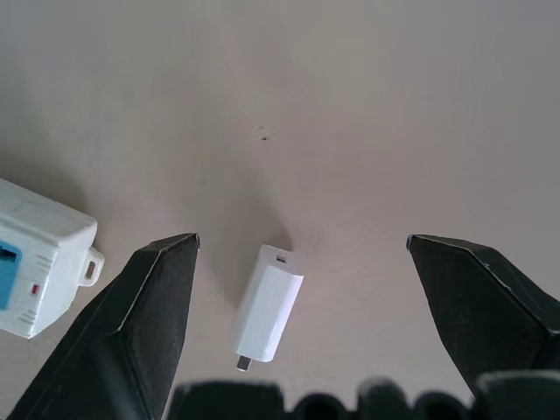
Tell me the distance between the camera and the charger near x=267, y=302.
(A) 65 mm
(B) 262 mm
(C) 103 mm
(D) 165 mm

(D)

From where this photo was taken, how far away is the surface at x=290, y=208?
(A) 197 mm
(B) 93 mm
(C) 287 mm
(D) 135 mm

(A)

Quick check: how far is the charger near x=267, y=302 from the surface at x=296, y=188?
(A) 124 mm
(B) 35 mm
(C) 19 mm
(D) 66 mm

(D)

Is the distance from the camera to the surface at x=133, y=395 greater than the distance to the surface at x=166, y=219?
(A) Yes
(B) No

(B)

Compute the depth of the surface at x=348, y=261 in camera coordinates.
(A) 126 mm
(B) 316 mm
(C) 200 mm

(C)

